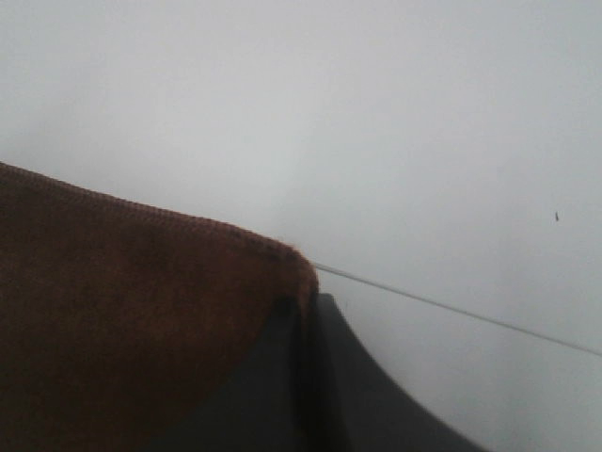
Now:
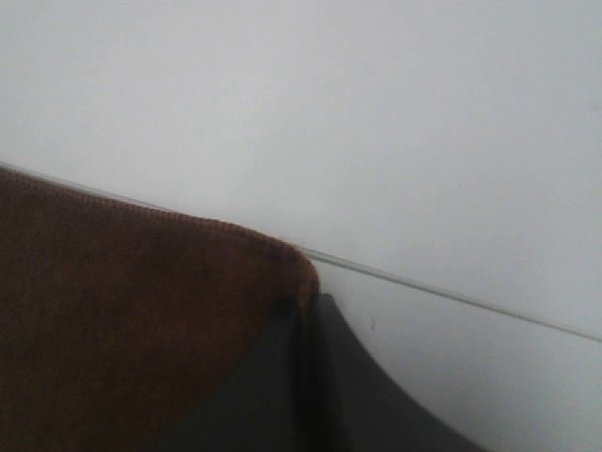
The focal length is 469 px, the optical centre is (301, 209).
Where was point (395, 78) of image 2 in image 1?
[367, 155]
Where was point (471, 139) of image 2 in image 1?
[411, 197]
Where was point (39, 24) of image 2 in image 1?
[144, 118]
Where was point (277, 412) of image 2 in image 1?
on the gripper
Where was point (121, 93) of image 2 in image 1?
[198, 167]
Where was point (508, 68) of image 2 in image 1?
[440, 148]
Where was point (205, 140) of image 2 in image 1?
[250, 197]
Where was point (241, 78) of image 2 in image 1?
[270, 156]
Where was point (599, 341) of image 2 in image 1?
[470, 317]
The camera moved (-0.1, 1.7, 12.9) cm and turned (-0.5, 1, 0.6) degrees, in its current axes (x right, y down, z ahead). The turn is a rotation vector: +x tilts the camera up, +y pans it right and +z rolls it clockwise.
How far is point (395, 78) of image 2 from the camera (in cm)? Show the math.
In image 1: (367, 155)
Lens distortion: small
Without the rotation = (367, 155) rotated by (0.5, -1, -0.6) degrees = (358, 150)
Parallax in y = 150 − 78 = 72 px
Pixels from centre = 150 − 209 = -59 px
Depth = (focal length × move down − pixels from centre × move ahead) ÷ parallax = (469 × 1.7 − (-59) × 12.9) ÷ 72 = (797.3 − (-761.1)) ÷ 72 = 1558.4 ÷ 72 = 21.6 cm
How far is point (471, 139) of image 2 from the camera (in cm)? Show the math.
In image 1: (411, 197)
Lens distortion: small
Without the rotation = (411, 197) rotated by (0.5, -1, -0.6) degrees = (402, 192)
Parallax in x = 402 − 471 = -69 px
Pixels from centre = 402 − 301 = 101 px
Depth = (focal length × move right − pixels from centre × move ahead) ÷ parallax = (469 × (-0.1) − 101 × 12.9) ÷ (-69) = (-46.9 − 1302.9) ÷ (-69) = -1349.8 ÷ (-69) = 19.6 cm
